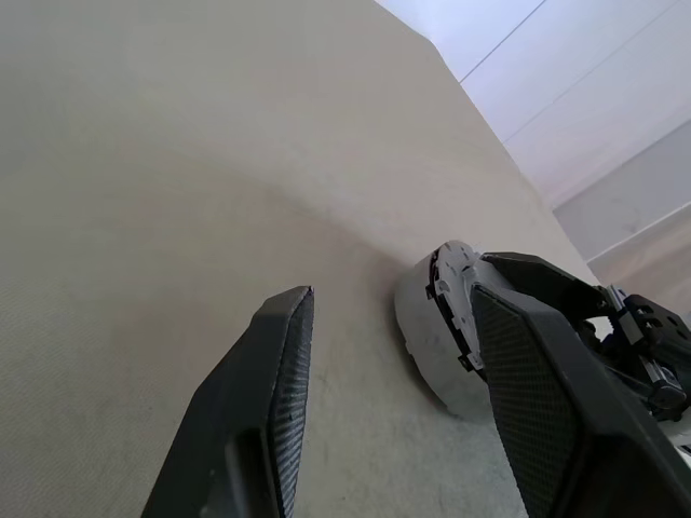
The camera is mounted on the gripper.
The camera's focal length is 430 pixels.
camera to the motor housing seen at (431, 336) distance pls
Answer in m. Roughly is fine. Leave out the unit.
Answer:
0.19
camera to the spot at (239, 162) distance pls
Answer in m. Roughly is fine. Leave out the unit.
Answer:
0.20
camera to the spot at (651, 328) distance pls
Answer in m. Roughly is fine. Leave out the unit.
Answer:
0.21
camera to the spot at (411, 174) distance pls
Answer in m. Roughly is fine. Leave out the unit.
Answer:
0.34
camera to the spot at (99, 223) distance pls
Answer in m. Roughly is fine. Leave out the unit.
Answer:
0.13
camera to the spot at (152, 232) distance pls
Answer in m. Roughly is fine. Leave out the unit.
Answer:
0.15
